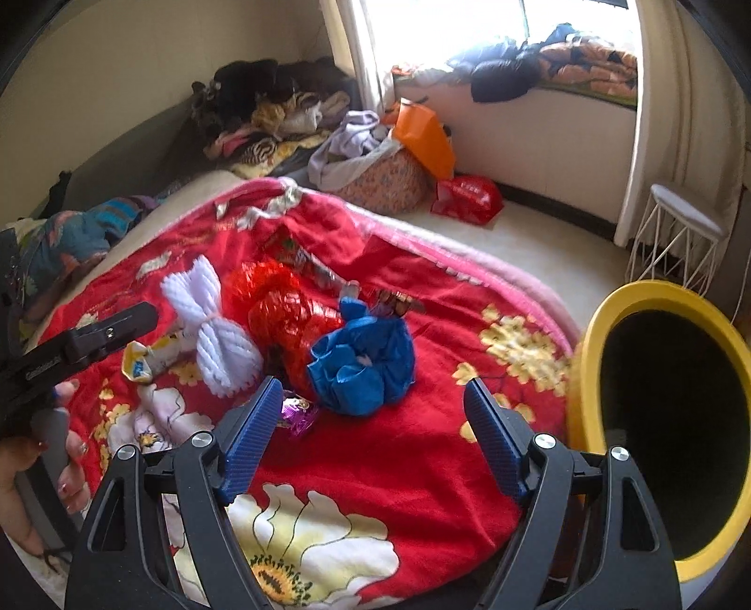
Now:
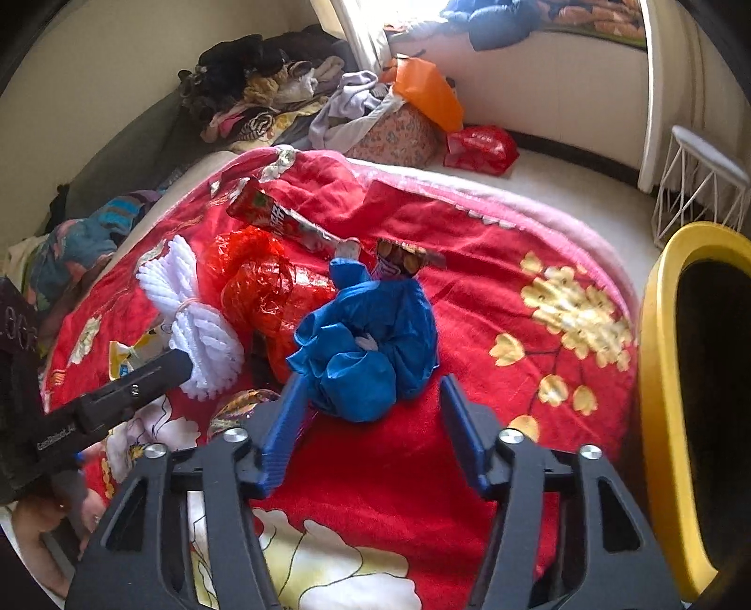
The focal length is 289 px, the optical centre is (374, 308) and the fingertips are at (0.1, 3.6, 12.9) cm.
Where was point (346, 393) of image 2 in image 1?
[350, 394]
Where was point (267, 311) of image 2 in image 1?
[290, 331]
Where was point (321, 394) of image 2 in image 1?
[330, 394]
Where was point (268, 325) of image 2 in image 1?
[289, 342]
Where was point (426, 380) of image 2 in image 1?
[405, 390]
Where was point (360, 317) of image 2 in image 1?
[361, 342]
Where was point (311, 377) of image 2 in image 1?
[323, 381]
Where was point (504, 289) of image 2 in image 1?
[467, 331]
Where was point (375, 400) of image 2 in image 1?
[370, 400]
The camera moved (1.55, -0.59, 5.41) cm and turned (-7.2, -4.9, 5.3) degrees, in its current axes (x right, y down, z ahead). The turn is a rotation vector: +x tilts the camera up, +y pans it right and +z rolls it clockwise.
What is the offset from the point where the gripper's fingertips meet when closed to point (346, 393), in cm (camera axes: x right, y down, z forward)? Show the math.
Match in image 1: (350, 394)
Lens distortion: small
Corrected for the turn = (350, 394) rotated by (7.2, 4.9, -5.3) degrees = (381, 356)
Disparity in y = 356 - 393 = -37 px
Pixels from centre = 356 - 308 = 48 px
Depth = (focal length * move down - pixels from centre * move ahead) / disparity = (289 * (-0.59) - 48 * 5.41) / (-37) = (-170.51 - 259.68) / (-37) = -430.19 / (-37) = 11.6 cm
Right of the camera = (x - centre x) * depth / focal length = (346 - 374) * 11.6 / 289 = -1.1 cm
Down from the camera = (y - centre y) * depth / focal length = (393 - 308) * 11.6 / 289 = 3.4 cm
Offset = (right, down, depth) - fingertips = (-1.1, 3.4, 11.6) - (0.1, 3.6, 12.9) = (-1.2, -0.2, -1.3) cm
Between the fingers? yes
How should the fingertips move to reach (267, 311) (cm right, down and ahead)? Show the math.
Match in image 1: (290, 331)
Lens distortion: small
Corrected for the turn = (290, 331) rotated by (7.2, 4.9, -5.3) degrees = (317, 301)
Disparity in x = 317 - 267 = 50 px
Pixels from centre = 317 - 374 = -57 px
Depth = (focal length * move right - pixels from centre * move ahead) / disparity = (289 * 1.55 - (-57) * 5.41) / 50 = (447.95 - (-308.37)) / 50 = 756.32 / 50 = 15.1 cm
Right of the camera: about -5.8 cm
Down from the camera: about 0.2 cm
Offset = (right, down, depth) - fingertips = (-5.8, 0.2, 15.1) - (0.1, 3.6, 12.9) = (-5.9, -3.4, 2.2) cm
Between the fingers? no
